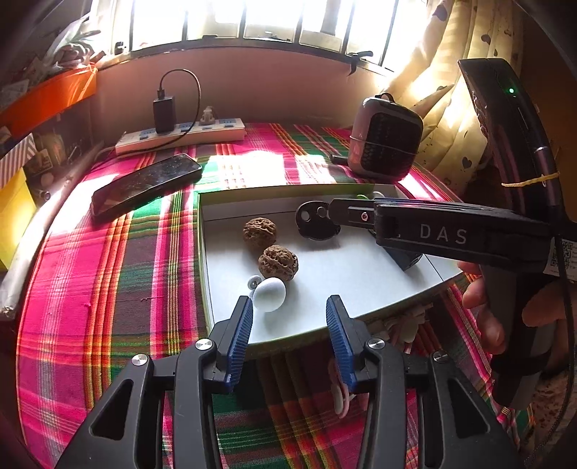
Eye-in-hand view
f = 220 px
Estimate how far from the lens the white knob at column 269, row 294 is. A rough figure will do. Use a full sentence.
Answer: Along the camera's viewing axis, the white knob at column 269, row 294 is 0.15 meters out.
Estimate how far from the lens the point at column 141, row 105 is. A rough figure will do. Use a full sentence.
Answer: Along the camera's viewing axis, the point at column 141, row 105 is 0.37 meters out.
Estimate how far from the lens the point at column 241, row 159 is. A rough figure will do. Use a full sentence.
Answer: Along the camera's viewing axis, the point at column 241, row 159 is 0.32 meters out.
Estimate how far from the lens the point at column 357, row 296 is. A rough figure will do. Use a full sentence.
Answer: Along the camera's viewing axis, the point at column 357, row 296 is 0.18 meters out.
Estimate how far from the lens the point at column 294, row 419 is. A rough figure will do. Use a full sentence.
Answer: Along the camera's viewing axis, the point at column 294, row 419 is 0.11 meters out.
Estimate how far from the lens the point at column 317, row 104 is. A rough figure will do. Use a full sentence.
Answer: Along the camera's viewing axis, the point at column 317, row 104 is 0.51 meters out.
